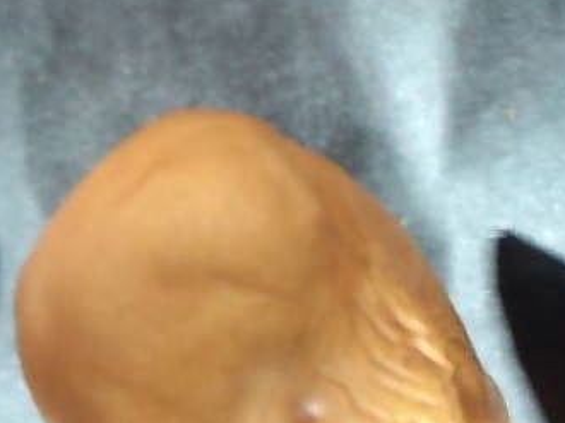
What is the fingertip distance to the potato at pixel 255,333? 3.9 centimetres
